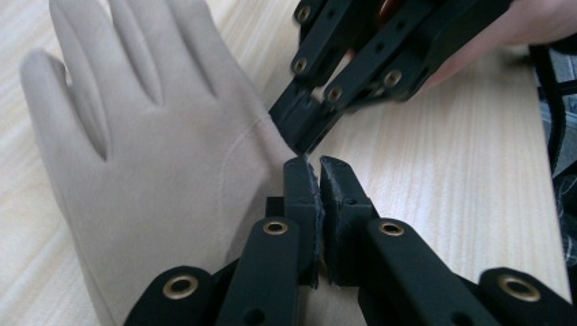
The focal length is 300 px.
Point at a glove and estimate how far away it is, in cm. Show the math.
Pixel: (165, 152)
Opposite edges: (49, 175), (260, 100)
Apparent size = √((260 - 49)² + (175 - 100)²) = 224 px
Real size ≈ 9.9 cm
Distance = focal length × real size / apparent size = 300 × 9.9 / 224 = 13.3 cm
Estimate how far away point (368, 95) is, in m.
0.118
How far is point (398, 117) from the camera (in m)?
0.183
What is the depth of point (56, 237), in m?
0.123
